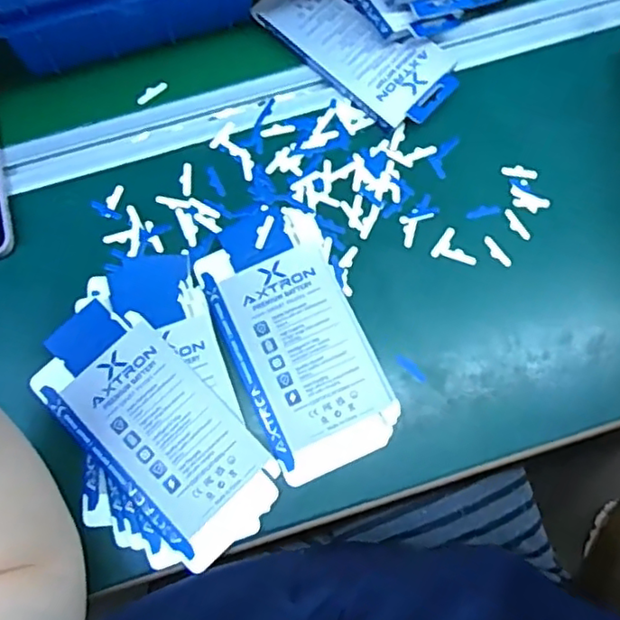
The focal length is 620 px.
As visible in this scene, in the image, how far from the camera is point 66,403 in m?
0.424

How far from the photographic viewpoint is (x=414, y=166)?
0.487 metres

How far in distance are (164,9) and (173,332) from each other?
24.5cm

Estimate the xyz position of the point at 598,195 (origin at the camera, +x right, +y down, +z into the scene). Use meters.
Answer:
(0.222, -0.088, 0.486)

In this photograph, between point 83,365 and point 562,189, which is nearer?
point 83,365

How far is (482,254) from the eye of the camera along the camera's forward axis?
1.542 feet

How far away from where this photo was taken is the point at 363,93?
48.9cm

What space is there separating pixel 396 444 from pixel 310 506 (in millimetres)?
73

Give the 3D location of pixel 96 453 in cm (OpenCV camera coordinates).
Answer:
(-14.7, 9.8, 42.0)

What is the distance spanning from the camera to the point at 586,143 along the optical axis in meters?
0.497

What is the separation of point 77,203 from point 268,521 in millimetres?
274

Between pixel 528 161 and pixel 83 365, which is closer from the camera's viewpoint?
pixel 83 365

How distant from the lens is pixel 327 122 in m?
0.494

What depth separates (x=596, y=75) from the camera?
19.97 inches

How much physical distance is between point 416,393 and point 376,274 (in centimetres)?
9.2

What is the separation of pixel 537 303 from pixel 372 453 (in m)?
0.165

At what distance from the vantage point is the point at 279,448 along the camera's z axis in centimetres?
42.5

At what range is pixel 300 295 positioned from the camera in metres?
0.451

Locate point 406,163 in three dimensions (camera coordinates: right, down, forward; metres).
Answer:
(0.075, -0.113, 0.488)

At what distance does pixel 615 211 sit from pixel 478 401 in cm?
18.5
